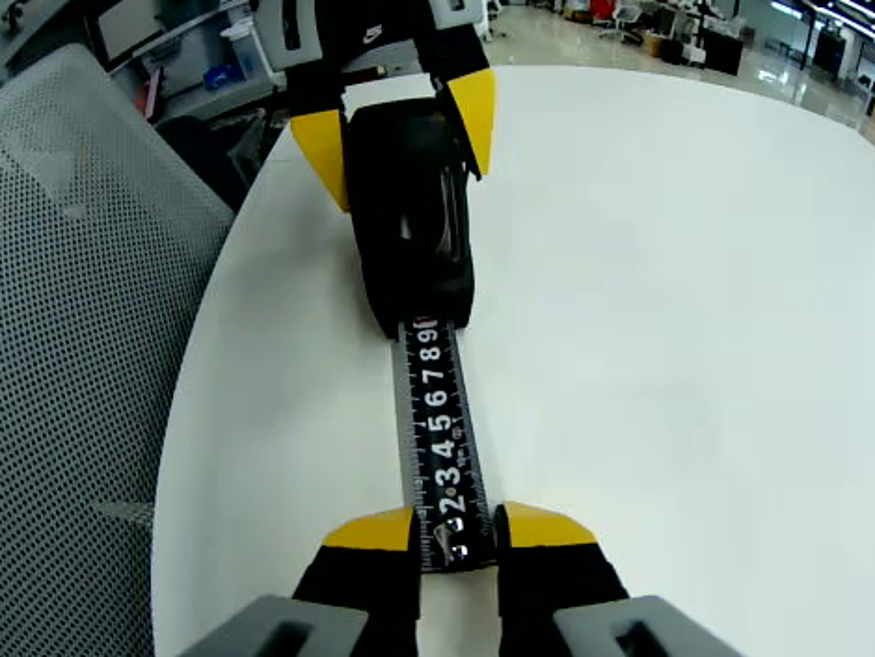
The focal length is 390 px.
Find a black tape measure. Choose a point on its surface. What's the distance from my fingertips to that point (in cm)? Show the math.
Where the fingertips would meet: pixel (474, 502), depth ≈ 12.5 cm
Black tape measure: pixel (442, 468), depth ≈ 12.2 cm
Forward = object depth - fingertip depth = 12.2 - 12.5 = -0.3 cm
Right of the fingertips ≈ -1.1 cm
Down from the fingertips ≈ -1.4 cm
Straight-line distance = √(forward² + right² + down²) = √((-0.3)² + (-1.1)² + (-1.4)²) = 1.8 cm
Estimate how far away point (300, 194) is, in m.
0.26
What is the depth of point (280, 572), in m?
0.11
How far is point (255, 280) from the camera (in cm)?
20.6
